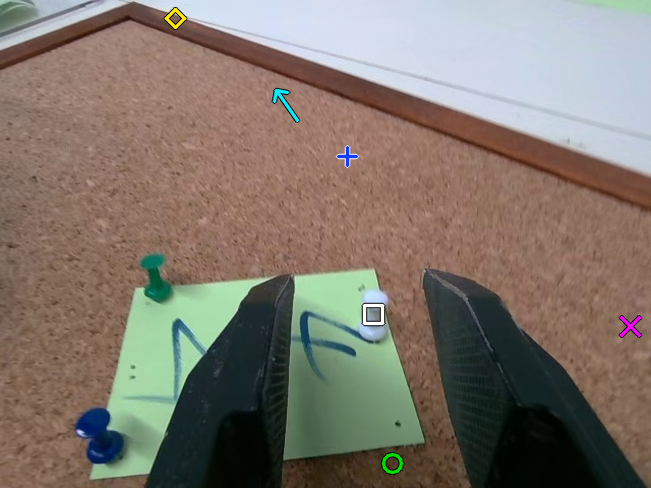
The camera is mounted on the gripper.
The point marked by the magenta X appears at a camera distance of 11.3 centimetres.
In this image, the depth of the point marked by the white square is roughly 10.6 centimetres.
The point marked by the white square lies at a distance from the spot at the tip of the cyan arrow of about 13.8 centimetres.
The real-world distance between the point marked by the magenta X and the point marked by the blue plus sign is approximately 11.0 centimetres.
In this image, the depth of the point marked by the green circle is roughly 9.2 centimetres.
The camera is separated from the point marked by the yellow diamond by 25.5 centimetres.
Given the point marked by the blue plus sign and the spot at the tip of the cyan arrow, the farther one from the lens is the spot at the tip of the cyan arrow.
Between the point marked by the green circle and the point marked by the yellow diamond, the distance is 27.7 centimetres.
